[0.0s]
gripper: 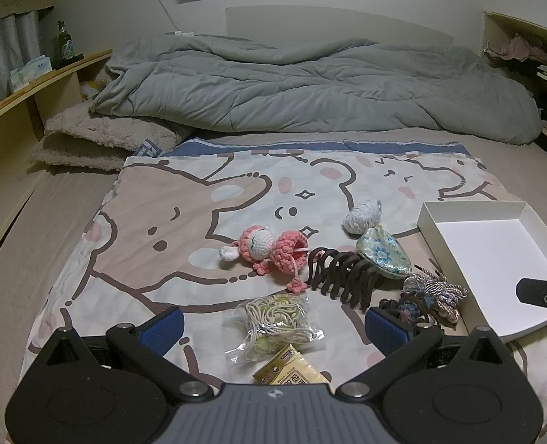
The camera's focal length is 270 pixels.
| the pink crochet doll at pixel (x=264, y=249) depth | 378 mm |
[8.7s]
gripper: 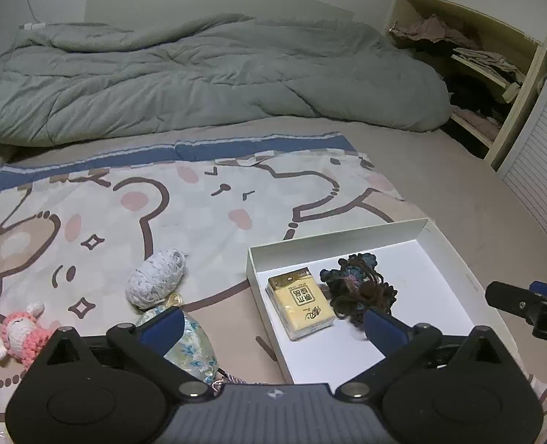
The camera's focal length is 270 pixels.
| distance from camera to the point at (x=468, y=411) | 39 mm |
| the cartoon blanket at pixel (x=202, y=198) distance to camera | 419 mm |
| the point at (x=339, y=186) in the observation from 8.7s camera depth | 503 mm |
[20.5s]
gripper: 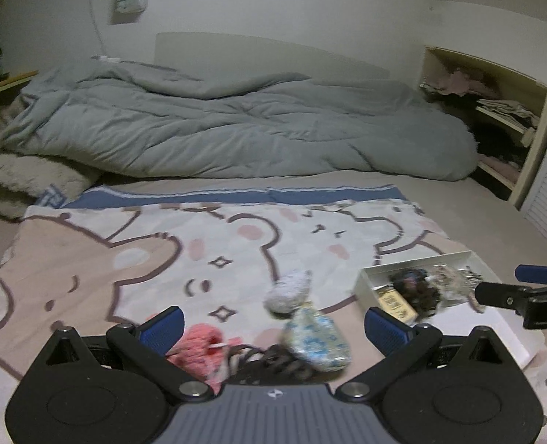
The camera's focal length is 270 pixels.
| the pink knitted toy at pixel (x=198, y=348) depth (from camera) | 248 mm |
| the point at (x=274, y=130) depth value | 784 mm |
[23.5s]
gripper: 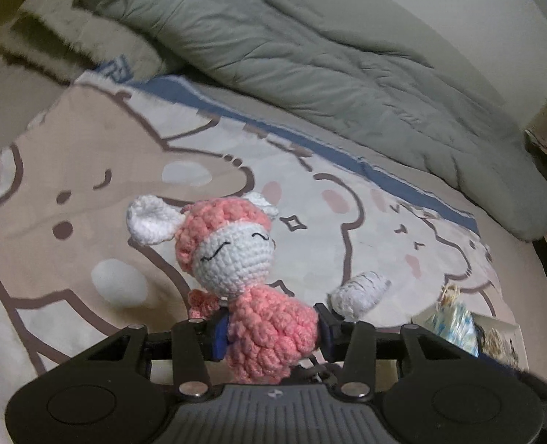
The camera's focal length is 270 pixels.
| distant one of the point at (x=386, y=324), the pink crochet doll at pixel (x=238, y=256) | The point at (x=386, y=324) |
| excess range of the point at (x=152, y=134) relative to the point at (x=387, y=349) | 273 mm |
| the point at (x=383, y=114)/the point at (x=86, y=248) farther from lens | The point at (x=383, y=114) |
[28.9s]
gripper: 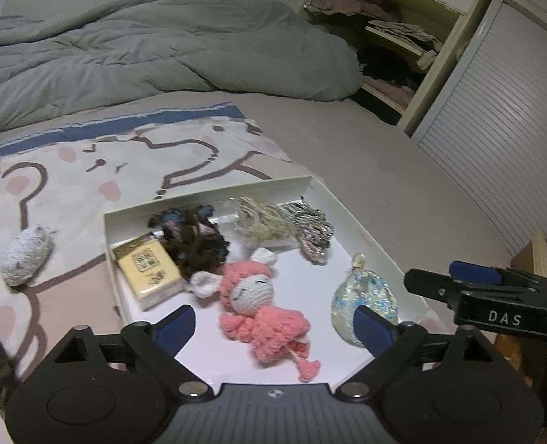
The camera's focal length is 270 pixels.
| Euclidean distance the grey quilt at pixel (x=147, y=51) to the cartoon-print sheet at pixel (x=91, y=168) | 410 mm |
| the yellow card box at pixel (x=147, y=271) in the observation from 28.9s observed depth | 253 mm |
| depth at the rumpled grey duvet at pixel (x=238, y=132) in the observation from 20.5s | 735 mm |
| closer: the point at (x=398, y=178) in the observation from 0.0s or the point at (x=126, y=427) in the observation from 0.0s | The point at (x=126, y=427) in the observation from 0.0s |
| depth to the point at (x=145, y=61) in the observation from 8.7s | 634 mm |
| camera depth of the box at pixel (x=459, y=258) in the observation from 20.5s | 481 mm |
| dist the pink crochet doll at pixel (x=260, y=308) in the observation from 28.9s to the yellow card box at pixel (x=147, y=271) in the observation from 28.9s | 120 mm |
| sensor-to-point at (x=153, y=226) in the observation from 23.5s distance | 122 mm |
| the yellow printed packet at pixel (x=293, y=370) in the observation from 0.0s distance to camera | 246 mm |
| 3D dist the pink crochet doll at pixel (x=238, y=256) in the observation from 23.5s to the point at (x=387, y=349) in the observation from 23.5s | 74 mm |
